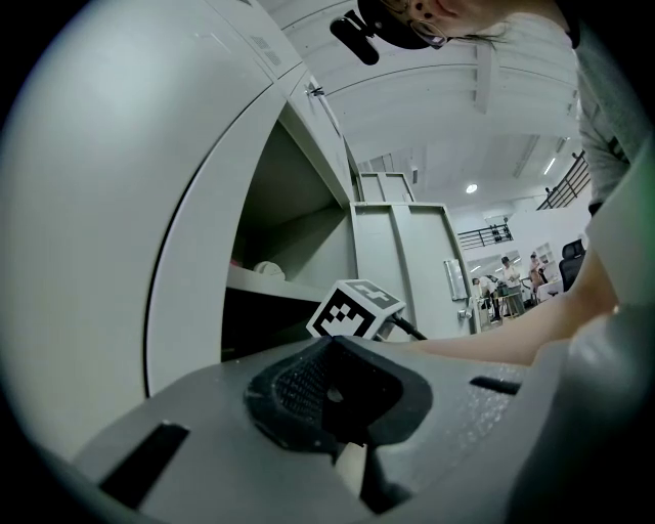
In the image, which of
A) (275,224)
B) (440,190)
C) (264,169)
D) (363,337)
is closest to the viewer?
(363,337)

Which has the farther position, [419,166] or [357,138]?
[419,166]

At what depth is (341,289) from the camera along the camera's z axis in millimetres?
152

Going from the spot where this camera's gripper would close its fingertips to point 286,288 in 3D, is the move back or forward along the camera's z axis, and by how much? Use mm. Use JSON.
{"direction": "forward", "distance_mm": 65}

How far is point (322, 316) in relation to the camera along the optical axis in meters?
0.152

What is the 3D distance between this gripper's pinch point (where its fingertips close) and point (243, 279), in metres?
0.092

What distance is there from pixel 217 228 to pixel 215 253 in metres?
0.012

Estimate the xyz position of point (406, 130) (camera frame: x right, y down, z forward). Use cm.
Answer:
(79.1, -133.5, 118.9)

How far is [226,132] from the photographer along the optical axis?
2.61 inches

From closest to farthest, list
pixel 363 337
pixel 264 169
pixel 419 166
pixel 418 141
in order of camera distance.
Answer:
1. pixel 363 337
2. pixel 264 169
3. pixel 418 141
4. pixel 419 166

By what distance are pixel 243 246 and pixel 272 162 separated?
13.96 inches

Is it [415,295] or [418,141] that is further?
[418,141]

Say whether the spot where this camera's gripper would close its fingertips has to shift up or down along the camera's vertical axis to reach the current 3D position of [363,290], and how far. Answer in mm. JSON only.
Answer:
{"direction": "up", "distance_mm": 24}

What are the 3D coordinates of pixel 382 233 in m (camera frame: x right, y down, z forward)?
(0.121, -0.063, 0.336)

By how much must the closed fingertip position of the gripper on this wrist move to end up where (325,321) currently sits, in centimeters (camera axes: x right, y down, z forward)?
(-1.1, 0.7, 3.8)

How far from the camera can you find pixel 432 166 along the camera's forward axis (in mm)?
3477

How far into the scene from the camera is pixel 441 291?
0.289 metres

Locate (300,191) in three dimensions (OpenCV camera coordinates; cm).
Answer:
(-6.6, -16.2, 33.9)

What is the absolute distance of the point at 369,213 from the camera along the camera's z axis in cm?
35.5

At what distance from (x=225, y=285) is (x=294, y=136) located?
0.238 meters

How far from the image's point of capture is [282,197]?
0.350 m

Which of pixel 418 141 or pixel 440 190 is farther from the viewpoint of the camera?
pixel 440 190

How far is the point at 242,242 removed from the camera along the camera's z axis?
50.8 cm

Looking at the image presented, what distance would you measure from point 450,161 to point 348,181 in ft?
16.523

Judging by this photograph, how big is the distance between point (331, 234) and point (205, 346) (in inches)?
13.72

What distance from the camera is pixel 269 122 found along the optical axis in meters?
0.107

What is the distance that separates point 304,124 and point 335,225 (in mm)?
232
